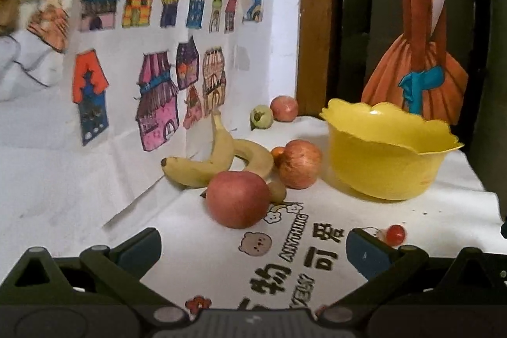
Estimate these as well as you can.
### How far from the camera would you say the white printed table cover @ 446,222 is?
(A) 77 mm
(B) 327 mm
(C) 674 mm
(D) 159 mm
(B) 327 mm

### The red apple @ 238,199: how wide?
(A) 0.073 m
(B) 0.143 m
(A) 0.073 m

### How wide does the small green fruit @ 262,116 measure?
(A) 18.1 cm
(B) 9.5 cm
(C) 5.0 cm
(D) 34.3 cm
(C) 5.0 cm

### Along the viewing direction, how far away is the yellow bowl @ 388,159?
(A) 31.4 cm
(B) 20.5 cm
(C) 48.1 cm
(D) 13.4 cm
(A) 31.4 cm

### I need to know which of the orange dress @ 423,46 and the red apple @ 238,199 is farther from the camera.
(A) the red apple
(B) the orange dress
(B) the orange dress

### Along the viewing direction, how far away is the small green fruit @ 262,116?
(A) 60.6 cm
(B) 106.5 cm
(A) 60.6 cm

